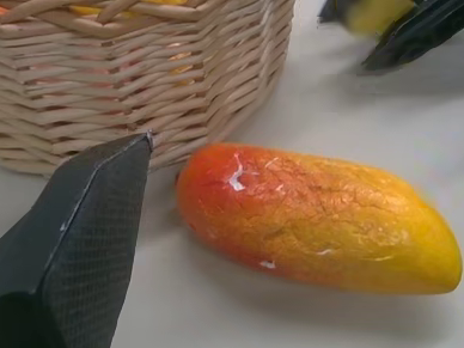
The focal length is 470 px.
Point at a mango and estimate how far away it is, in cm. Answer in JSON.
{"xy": [297, 217], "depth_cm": 17.4}
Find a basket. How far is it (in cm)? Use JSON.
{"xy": [43, 81], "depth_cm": 18.5}
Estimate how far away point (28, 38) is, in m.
0.168
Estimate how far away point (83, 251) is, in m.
0.066
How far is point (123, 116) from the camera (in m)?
0.201
